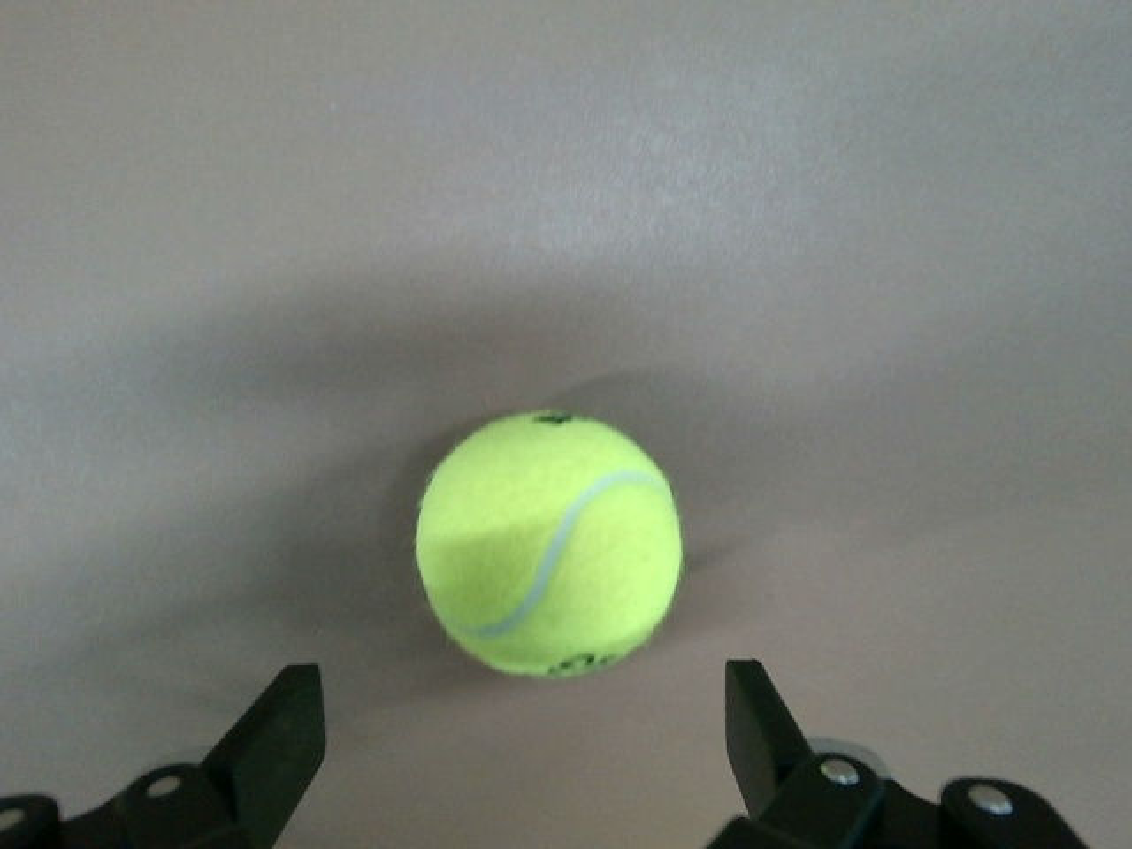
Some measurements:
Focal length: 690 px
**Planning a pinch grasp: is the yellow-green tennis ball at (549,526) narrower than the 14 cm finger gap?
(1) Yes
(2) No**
1

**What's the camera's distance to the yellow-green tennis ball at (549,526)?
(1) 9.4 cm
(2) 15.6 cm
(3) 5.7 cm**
2

